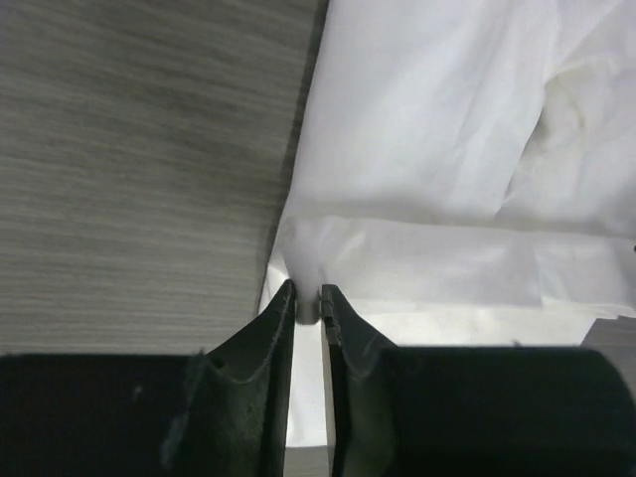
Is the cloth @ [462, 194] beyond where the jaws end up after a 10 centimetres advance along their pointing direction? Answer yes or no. No.
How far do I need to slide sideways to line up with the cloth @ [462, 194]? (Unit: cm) 7.1 centimetres to the right.
